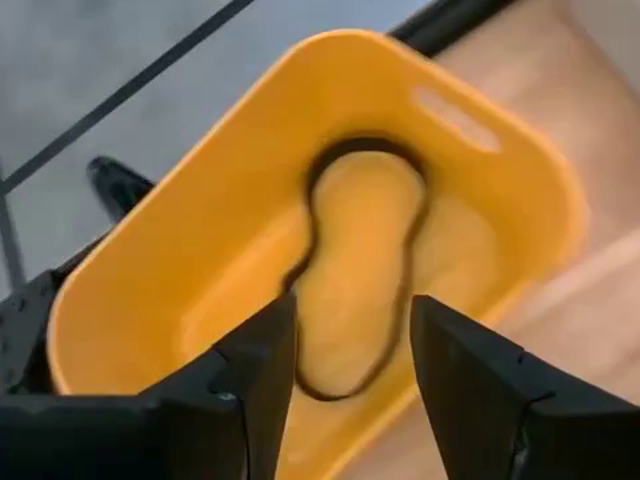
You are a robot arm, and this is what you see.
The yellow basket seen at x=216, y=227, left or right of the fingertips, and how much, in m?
left: 0.062 m
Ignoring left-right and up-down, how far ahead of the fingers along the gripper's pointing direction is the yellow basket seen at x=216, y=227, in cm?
12.3 cm
